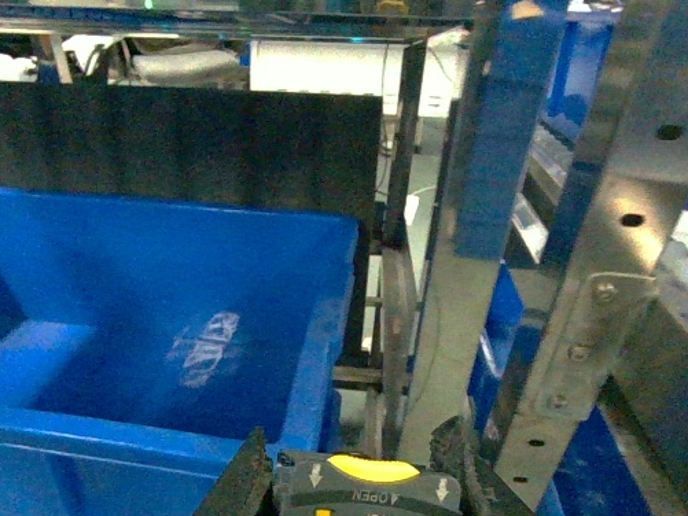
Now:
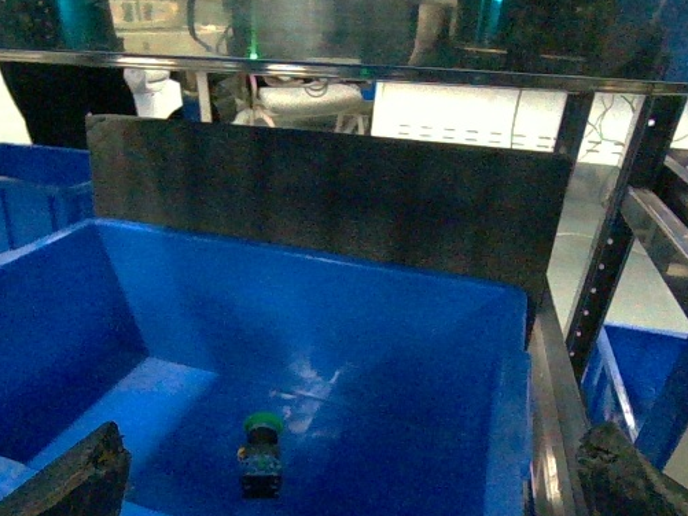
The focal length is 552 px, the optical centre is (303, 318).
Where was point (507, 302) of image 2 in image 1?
[342, 230]
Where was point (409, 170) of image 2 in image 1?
[247, 118]
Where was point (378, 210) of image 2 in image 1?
[224, 157]
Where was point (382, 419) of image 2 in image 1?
[252, 349]
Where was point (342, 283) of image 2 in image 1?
[200, 227]
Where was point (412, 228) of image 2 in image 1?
[256, 171]
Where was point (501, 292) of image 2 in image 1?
[337, 222]
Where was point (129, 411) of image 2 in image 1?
[9, 367]
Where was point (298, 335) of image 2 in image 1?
[167, 281]
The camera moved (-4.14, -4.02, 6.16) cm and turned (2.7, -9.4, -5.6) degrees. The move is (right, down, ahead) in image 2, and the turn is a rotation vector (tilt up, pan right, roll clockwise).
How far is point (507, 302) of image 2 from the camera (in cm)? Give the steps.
Match in image 1: (342, 230)
Lens distortion: small
Corrected for the turn = (342, 230) rotated by (-2.7, 9.4, 5.6) degrees = (442, 263)
Shift in x = 442 - 507 = -65 px
Pixels from centre = 442 - 303 = 139 px
Depth = (focal length · move right - pixels from centre · move ahead) / shift = (552 · (-4.14) - 139 · 6.16) / (-65) = (-2285.28 - 856.24) / (-65) = -3141.52 / (-65) = 48.3 cm
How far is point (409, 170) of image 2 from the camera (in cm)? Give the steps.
Match in image 1: (247, 118)
Lens distortion: small
Corrected for the turn = (247, 118) rotated by (-2.7, 9.4, 5.6) degrees = (356, 147)
Shift in x = 356 - 409 = -53 px
Pixels from centre = 356 - 303 = 53 px
Depth = (focal length · move right - pixels from centre · move ahead) / shift = (552 · (-4.14) - 53 · 6.16) / (-53) = (-2285.28 - 326.48) / (-53) = -2611.76 / (-53) = 49.3 cm
